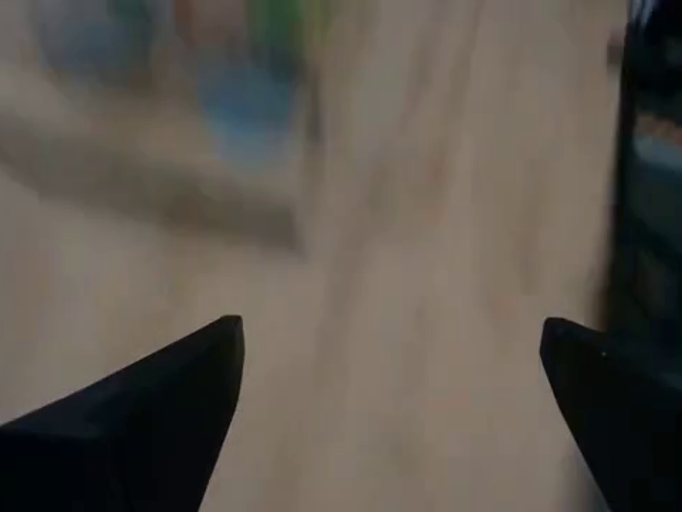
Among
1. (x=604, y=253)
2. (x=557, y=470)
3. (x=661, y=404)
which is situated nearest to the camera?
(x=661, y=404)

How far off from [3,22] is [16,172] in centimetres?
13.9

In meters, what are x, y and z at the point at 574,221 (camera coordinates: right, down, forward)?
(0.209, -0.031, 0.400)

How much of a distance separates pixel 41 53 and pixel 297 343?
1.036ft

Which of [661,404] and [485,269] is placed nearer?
[661,404]

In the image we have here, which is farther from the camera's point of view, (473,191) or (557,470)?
(473,191)

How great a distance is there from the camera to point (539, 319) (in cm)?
36.8

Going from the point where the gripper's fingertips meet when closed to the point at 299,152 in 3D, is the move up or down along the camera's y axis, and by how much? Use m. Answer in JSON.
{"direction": "up", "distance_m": 0.099}

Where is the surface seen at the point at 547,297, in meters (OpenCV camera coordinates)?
(0.173, 0.035, 0.375)

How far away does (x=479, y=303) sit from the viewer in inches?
14.44

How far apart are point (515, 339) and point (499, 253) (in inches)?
2.82

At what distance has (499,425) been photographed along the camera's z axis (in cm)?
33.9

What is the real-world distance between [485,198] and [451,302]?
0.100 metres

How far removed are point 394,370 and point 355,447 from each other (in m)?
0.061

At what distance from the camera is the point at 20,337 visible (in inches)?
12.57

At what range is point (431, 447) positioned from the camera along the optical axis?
0.329 m

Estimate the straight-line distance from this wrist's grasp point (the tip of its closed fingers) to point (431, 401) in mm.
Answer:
252

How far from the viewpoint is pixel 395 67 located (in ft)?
1.395

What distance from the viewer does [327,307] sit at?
351mm

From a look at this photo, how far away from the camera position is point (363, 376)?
1.112 ft

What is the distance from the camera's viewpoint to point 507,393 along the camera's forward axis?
0.347 meters

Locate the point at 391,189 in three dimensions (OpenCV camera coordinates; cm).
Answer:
(4.3, -5.6, 38.7)

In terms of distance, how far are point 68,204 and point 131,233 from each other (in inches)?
1.90

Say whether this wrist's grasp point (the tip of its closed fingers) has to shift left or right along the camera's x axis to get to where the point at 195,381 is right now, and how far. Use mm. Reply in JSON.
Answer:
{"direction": "left", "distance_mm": 40}

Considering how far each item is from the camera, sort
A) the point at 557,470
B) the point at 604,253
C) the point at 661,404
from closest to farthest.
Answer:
the point at 661,404, the point at 557,470, the point at 604,253

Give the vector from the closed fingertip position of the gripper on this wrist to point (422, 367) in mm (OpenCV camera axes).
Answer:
(48, 64, 237)

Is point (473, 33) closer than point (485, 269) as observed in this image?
No
